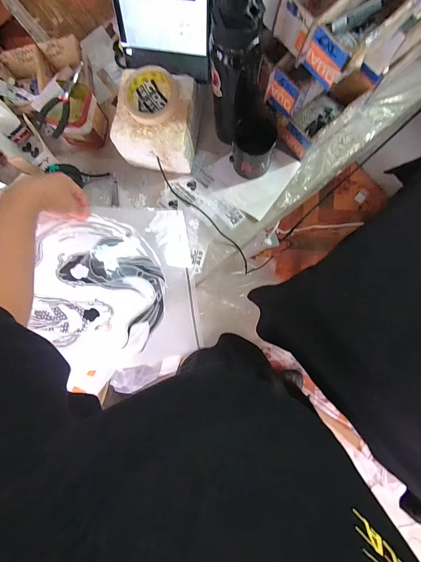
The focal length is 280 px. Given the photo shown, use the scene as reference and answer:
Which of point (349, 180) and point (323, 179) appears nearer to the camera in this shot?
point (323, 179)

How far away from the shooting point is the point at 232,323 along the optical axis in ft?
2.34

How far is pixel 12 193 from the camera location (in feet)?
1.21

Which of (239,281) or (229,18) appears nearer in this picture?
(229,18)

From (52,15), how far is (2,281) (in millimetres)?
781

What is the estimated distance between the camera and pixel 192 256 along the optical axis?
0.59m

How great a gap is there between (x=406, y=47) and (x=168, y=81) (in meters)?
0.42

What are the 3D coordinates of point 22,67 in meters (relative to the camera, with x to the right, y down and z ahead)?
(-0.404, -0.459, 0.601)

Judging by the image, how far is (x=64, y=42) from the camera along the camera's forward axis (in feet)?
1.93

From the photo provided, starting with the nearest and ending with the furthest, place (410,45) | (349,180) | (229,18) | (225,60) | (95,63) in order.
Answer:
1. (229,18)
2. (225,60)
3. (410,45)
4. (95,63)
5. (349,180)

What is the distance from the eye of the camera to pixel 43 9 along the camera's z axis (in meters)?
0.70

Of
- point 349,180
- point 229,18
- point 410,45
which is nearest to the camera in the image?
point 229,18

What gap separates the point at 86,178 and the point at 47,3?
0.49 meters

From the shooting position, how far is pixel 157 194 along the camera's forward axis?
0.61 metres

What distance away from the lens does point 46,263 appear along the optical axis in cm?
48.7

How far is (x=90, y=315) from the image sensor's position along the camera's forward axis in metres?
0.51

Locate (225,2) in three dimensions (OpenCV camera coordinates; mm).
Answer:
(19, -348, 350)

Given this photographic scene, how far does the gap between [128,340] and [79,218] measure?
9.33 inches

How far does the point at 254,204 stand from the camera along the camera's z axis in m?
0.58

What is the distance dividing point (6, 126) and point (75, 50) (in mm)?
216

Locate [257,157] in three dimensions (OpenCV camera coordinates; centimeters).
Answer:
(9.0, -23.6, 53.4)

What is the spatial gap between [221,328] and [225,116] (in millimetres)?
461

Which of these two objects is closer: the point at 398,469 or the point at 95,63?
the point at 398,469
